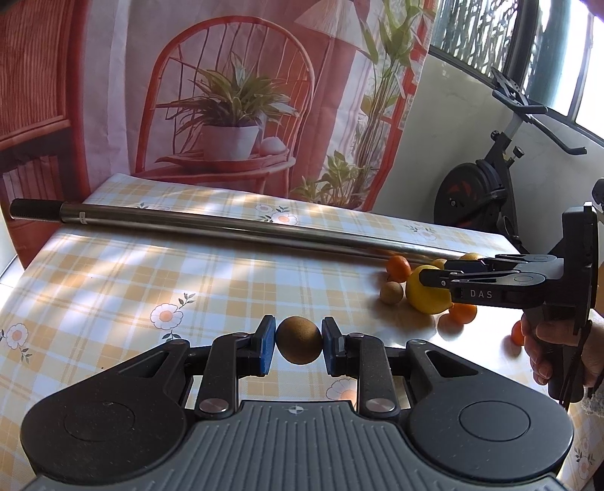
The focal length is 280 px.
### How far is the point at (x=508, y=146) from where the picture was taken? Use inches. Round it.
The point at (x=508, y=146) sits about 37 in away.

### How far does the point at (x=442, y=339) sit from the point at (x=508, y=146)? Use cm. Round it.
roughly 119 cm

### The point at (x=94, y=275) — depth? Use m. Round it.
Its depth is about 0.25 m.

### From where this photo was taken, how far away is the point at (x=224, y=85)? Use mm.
It's about 489 mm away.

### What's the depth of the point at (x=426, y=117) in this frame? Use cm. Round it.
Looks like 125 cm.

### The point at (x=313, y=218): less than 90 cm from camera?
yep

